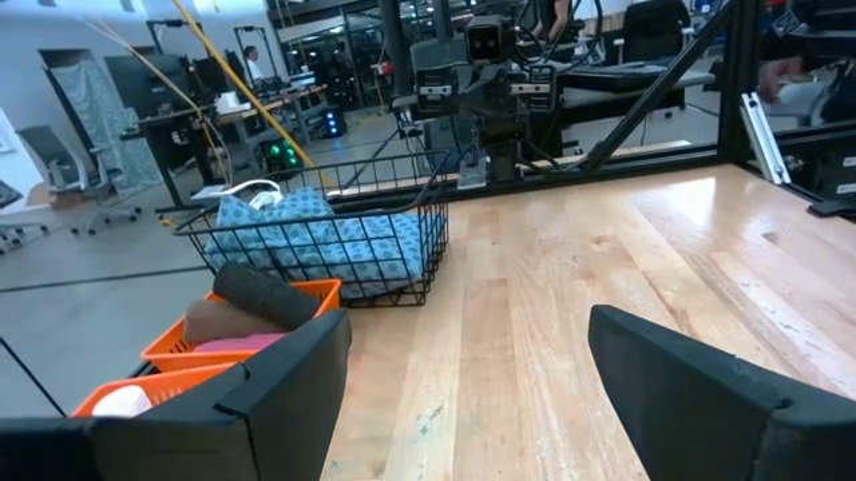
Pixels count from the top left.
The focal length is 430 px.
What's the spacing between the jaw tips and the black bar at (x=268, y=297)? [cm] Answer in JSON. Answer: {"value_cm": 34.0}
